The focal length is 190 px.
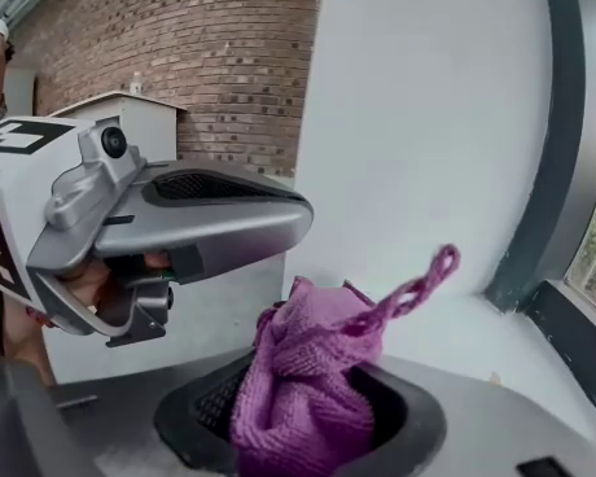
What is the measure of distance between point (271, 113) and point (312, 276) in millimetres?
1251

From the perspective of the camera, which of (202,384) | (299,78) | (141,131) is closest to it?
(202,384)

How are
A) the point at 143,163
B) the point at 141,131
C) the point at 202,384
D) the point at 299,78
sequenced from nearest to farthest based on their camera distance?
1. the point at 202,384
2. the point at 143,163
3. the point at 141,131
4. the point at 299,78

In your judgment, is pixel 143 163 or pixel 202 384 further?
pixel 143 163

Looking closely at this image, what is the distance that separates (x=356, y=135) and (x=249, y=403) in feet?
0.53

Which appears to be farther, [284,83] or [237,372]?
[284,83]

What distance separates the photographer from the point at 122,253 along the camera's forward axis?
0.197ft

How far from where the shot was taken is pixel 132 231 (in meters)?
0.06

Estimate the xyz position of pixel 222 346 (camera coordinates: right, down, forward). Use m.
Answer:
(-0.057, 0.080, 0.130)

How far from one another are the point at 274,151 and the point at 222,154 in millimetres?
352

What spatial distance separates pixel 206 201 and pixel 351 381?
10.5cm

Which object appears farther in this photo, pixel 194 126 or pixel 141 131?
pixel 194 126

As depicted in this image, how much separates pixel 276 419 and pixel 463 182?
0.21 meters

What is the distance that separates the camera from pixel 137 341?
11.0cm

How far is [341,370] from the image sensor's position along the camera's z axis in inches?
2.83

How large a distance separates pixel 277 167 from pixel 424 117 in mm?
1231

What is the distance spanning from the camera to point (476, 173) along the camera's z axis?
131mm

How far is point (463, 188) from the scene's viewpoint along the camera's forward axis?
0.14m

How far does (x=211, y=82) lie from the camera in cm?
100.4

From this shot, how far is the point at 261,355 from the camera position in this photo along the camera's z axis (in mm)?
83

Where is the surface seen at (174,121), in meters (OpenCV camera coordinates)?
(-0.786, -0.751, 1.037)

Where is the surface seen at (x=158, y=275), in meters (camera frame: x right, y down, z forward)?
(-0.066, 0.017, 0.081)

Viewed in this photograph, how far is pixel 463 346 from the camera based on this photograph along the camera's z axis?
122 millimetres
